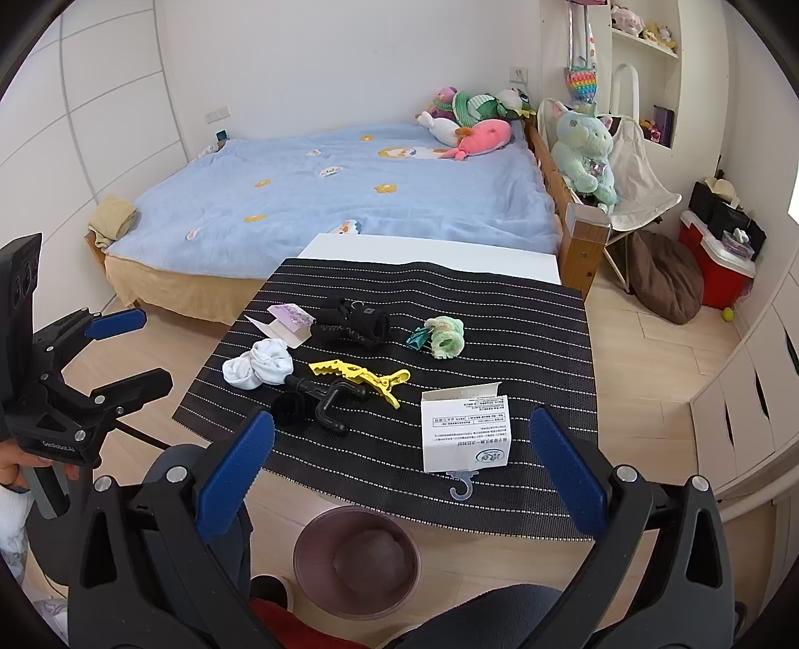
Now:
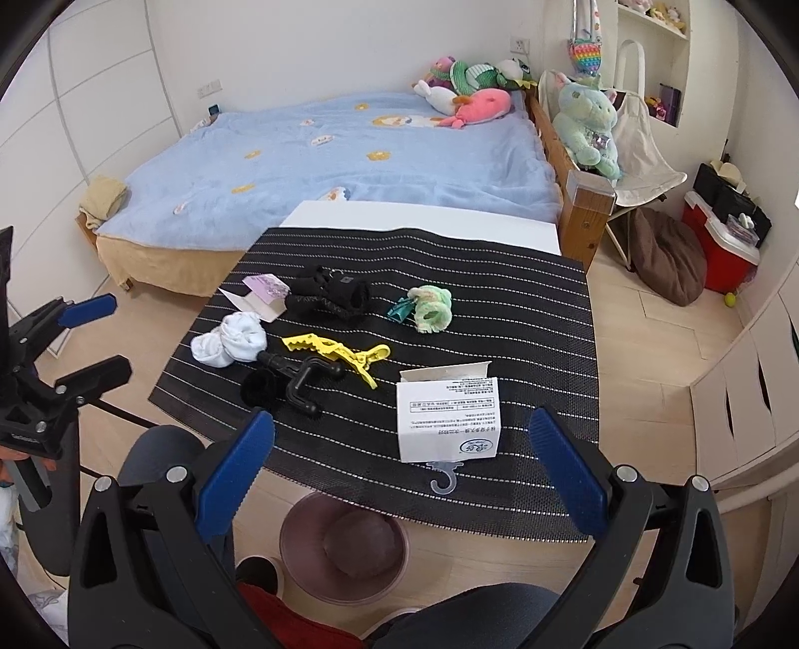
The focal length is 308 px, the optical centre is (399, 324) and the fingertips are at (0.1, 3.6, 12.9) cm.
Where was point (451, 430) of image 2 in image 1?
[469, 441]
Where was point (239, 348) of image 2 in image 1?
[268, 372]
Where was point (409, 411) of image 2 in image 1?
[432, 426]
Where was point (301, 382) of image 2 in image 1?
[329, 404]
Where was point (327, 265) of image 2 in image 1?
[349, 297]
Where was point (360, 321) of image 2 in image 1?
[381, 349]
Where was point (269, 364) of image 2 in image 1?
[298, 387]
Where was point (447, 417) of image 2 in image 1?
[465, 430]
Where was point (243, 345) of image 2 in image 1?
[272, 369]
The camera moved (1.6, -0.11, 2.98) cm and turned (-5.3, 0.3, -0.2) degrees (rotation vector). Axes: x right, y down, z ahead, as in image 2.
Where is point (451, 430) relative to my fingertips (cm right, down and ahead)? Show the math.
In image 1: (469, 441)
Lens distortion: too large to triangulate
Depth: about 18.0 cm
Right of the camera: about 3.2 cm
Down from the camera: about 6.6 cm
Offset = (right, down, depth) - fingertips = (3.2, 6.6, 18.0) - (0.1, 3.6, 12.9) = (3.1, 3.0, 5.1) cm
Is that point where the fingertips would close? no
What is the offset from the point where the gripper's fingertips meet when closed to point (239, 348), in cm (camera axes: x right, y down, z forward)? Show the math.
In image 1: (268, 372)
Lens distortion: too large to triangulate
Depth: about 25.0 cm
Right of the camera: about -14.4 cm
Down from the camera: about 2.2 cm
Offset = (right, down, depth) - fingertips = (-14.4, 2.2, 25.0) - (0.1, 3.6, 12.9) = (-14.5, -1.4, 12.1) cm
Is that point where the fingertips would close? no
